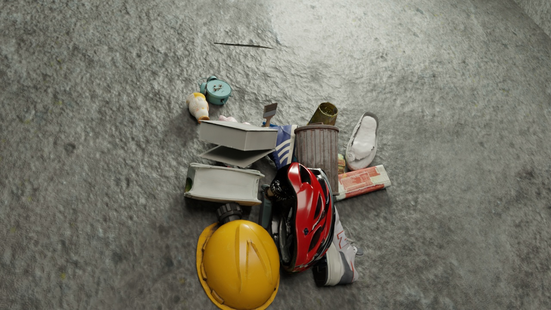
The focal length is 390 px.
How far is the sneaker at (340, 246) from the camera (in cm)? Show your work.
Edges: (336, 209), (317, 286)
Real size parallel to the image plane ≈ 21.2 cm
Size in pixels = √((336 - 317)² + (286 - 209)²) = 79 px
Distance = focal length × real size / size in pixels = 390 × 21.2 / 79 = 104.7 cm
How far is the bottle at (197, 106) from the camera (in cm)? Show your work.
Edges: (189, 94), (200, 122)
Real size parallel to the image plane ≈ 9.7 cm
Size in pixels = √((200 - 189)² + (122 - 94)²) = 30 px
Distance = focal length × real size / size in pixels = 390 × 9.7 / 30 = 126.1 cm
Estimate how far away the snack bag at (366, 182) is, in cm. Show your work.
Edges: (335, 197), (390, 181)
Real size parallel to the image plane ≈ 18.1 cm
Size in pixels = √((390 - 335)² + (197 - 181)²) = 57 px
Distance = focal length × real size / size in pixels = 390 × 18.1 / 57 = 123.8 cm
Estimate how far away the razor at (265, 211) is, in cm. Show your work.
Edges: (268, 185), (264, 229)
Real size parallel to the image plane ≈ 12.2 cm
Size in pixels = √((268 - 264)² + (229 - 185)²) = 44 px
Distance = focal length × real size / size in pixels = 390 × 12.2 / 44 = 108.1 cm
